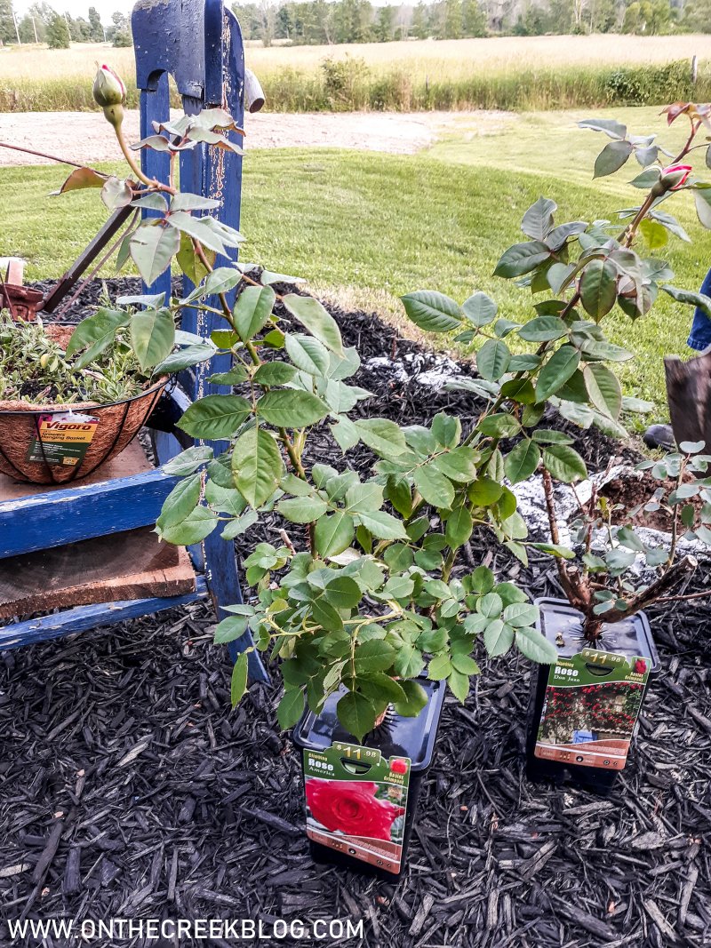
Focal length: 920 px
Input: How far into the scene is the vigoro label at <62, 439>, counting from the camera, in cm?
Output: The vigoro label at <62, 439> sits about 131.7 cm away.
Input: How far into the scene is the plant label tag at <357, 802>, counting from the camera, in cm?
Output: The plant label tag at <357, 802> sits about 121.9 cm away.
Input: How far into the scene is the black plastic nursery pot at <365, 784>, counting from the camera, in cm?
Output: The black plastic nursery pot at <365, 784> sits about 120.0 cm away.
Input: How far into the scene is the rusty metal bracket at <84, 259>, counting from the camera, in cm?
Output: The rusty metal bracket at <84, 259> sits about 152.1 cm away.
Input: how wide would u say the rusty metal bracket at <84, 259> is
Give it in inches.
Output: Approximately 0.9 in.
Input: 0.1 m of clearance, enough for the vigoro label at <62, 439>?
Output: Yes.
